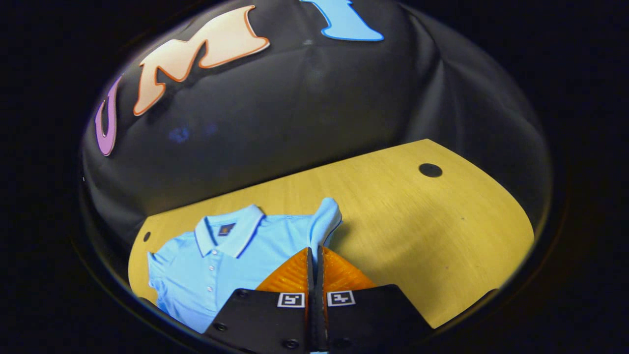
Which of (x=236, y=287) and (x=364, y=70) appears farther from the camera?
(x=364, y=70)

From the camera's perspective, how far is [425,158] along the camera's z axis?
306mm

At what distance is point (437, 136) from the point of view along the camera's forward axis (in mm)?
436

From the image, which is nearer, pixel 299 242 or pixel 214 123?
pixel 299 242

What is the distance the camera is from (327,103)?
295mm

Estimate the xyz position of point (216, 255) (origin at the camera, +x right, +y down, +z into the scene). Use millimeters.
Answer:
(-166, 143, 199)

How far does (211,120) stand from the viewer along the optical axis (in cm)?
24.5

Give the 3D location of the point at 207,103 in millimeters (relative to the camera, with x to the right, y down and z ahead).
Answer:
(-216, -175, 221)

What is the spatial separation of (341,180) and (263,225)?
17.9 cm

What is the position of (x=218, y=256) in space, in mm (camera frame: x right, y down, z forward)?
(-162, 144, 196)

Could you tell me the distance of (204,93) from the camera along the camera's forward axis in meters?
0.203

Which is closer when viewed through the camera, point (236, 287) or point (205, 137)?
point (236, 287)

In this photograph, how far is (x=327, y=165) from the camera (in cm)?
36.6

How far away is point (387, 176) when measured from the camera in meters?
0.285

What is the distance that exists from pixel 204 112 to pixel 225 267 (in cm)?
32.4

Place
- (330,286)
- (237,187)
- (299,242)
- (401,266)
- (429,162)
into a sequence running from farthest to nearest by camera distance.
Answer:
(237,187)
(429,162)
(299,242)
(401,266)
(330,286)

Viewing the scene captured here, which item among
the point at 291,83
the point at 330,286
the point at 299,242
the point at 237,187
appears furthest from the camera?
the point at 237,187

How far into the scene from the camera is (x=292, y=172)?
14.80 inches

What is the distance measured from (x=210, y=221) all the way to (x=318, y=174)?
0.271m

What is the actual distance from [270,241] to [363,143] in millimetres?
331

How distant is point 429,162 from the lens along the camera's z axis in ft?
0.948

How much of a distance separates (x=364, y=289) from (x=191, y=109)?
39.4 centimetres

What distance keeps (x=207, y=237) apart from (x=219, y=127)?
249 millimetres
